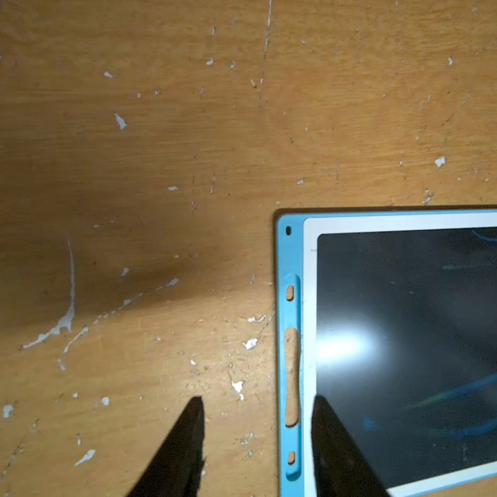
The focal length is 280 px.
Operator: What's the sideways correction so the jaws line up with the tablet located at x=450, y=313 (centimeters)? Digits only. Positive means right.
Robot: 13.4
Operator: What advance is still needed to bring the fingertips level with the tablet located at x=450, y=313 (centimeters)? Digits only.
Robot: 8.7
